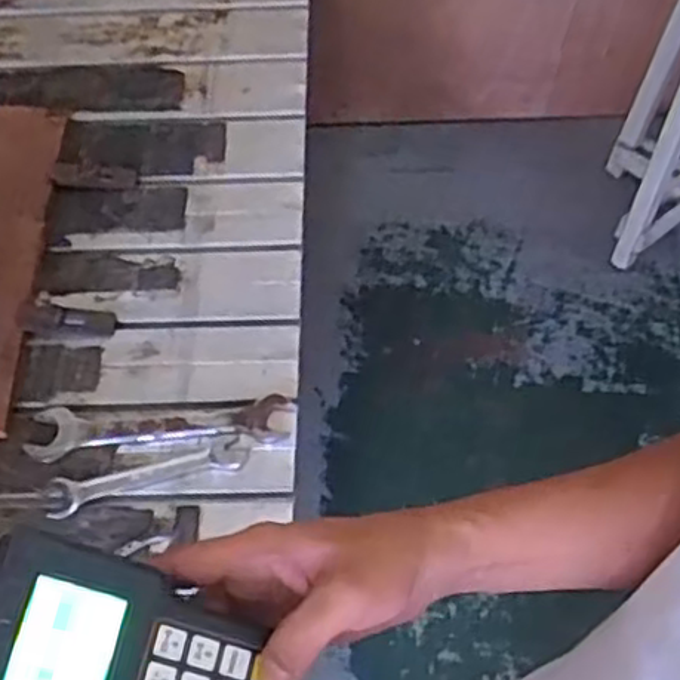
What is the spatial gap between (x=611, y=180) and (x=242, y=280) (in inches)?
51.74

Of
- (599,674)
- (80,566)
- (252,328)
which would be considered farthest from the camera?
(252,328)

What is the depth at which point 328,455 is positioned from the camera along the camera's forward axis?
1.738 meters

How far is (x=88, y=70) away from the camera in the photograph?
1218mm

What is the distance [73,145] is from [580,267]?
3.827 ft

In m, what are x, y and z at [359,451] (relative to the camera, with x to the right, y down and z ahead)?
(0.037, 0.211, 1.753)

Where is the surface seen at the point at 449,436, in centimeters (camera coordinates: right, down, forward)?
(21.0, 18.5, 177.1)

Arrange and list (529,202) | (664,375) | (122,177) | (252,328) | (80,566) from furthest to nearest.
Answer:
(529,202) → (664,375) → (122,177) → (252,328) → (80,566)

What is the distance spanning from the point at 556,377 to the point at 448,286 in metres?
0.300

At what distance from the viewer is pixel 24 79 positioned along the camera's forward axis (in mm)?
1217

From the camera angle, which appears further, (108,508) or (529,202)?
(529,202)

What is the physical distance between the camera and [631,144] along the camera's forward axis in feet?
6.580

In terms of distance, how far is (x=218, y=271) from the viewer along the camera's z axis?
103.4 cm

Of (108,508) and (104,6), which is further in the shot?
(104,6)

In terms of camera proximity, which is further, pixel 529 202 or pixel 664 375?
pixel 529 202

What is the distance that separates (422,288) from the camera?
76.79 inches

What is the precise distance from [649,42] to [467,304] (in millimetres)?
740

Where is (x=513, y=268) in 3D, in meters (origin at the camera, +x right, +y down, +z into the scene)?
(0.361, -0.144, 1.967)

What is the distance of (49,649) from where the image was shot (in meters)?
0.368

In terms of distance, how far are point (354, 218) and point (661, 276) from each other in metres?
0.648

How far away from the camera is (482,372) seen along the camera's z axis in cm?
181.3

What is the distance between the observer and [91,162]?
1.100 metres

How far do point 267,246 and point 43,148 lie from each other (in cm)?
28.8
